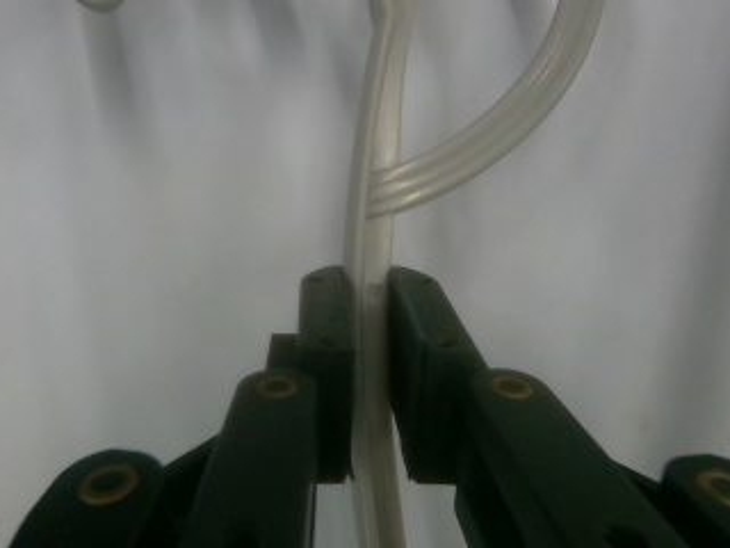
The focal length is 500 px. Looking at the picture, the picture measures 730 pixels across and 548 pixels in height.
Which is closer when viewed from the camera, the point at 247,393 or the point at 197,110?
the point at 247,393

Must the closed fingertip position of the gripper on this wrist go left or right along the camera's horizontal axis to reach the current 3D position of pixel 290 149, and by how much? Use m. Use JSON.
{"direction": "left", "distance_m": 0.020}

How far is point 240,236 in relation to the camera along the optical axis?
140 millimetres

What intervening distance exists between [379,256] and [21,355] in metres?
0.12

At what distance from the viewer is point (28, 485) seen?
0.430ft

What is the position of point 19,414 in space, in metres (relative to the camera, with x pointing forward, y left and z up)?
(0.135, 0.100, -0.041)

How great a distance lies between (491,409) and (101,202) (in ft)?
0.43

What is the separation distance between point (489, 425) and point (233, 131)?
0.383 ft

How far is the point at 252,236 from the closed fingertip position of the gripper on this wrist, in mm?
44

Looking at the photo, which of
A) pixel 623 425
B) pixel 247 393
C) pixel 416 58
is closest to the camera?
pixel 247 393

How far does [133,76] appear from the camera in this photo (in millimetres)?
151

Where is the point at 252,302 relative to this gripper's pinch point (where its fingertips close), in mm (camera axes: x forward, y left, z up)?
(24, 30, -1)

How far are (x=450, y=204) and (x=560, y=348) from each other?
0.152ft

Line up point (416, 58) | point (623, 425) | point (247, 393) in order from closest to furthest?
point (247, 393), point (623, 425), point (416, 58)

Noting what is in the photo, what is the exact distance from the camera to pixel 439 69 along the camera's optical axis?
0.476ft

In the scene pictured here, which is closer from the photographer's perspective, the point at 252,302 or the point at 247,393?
the point at 247,393

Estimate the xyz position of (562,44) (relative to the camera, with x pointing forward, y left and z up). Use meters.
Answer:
(0.100, -0.038, 0.045)

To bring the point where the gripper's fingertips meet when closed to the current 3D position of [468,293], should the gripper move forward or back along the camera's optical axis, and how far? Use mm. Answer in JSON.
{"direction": "forward", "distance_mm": 21}

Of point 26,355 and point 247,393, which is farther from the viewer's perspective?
point 26,355

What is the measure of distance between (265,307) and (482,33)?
10.0 centimetres

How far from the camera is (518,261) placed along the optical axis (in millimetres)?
134

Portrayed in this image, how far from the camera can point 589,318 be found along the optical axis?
131mm

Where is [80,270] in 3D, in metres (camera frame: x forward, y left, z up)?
(0.141, 0.085, 0.001)

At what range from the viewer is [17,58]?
155 millimetres

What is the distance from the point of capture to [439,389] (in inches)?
2.81

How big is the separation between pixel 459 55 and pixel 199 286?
0.327 feet

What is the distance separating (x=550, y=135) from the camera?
0.458ft
